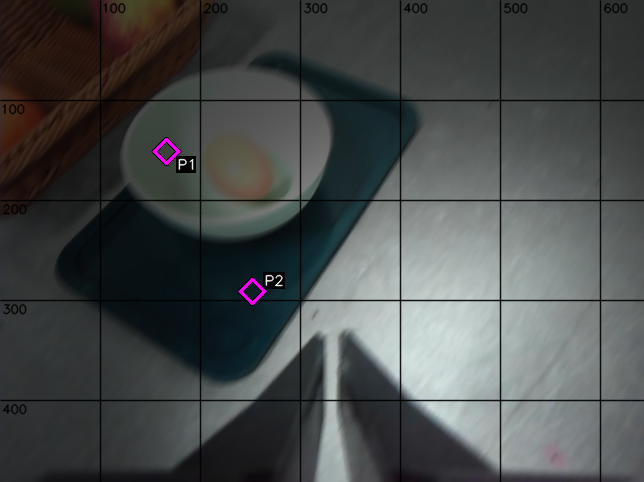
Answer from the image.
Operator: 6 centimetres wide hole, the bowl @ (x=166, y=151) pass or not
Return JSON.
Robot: {"value": false}
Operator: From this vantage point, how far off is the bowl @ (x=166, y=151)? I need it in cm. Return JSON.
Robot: {"value_cm": 31.8}
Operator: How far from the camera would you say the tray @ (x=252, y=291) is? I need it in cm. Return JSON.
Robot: {"value_cm": 30.3}
